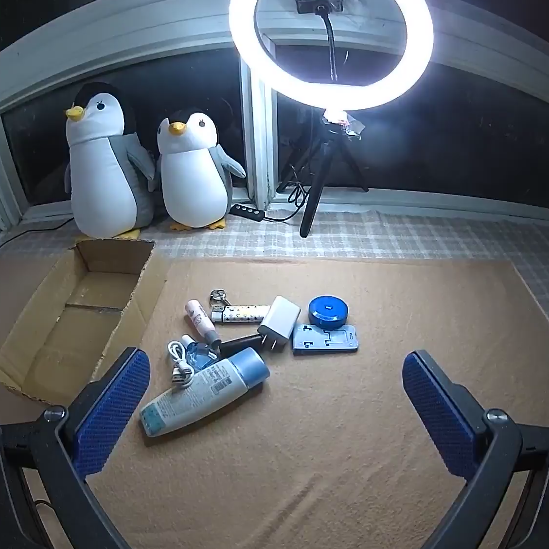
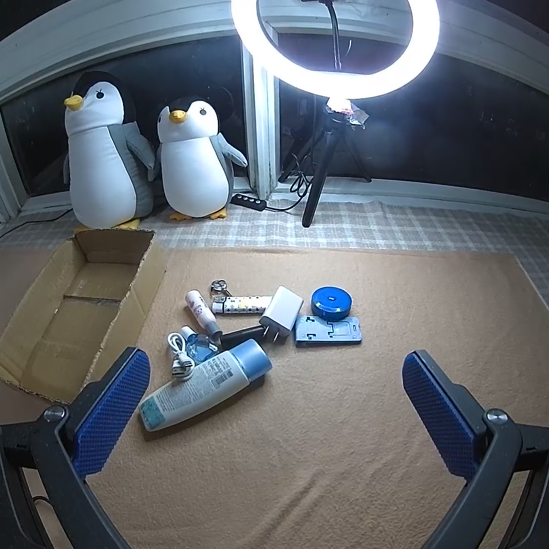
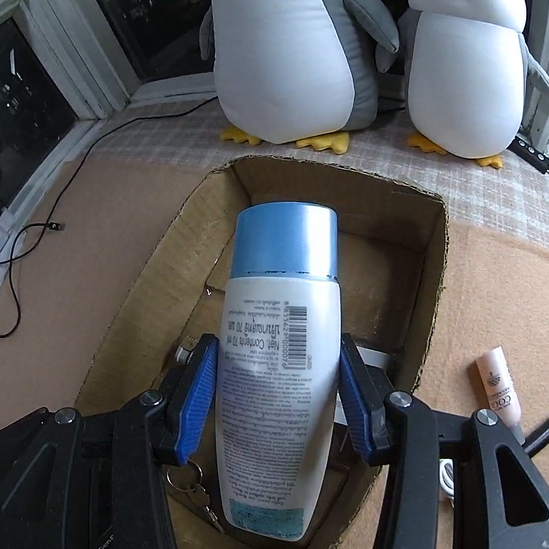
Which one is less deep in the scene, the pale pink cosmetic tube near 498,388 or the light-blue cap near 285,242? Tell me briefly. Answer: The light-blue cap sits closer.
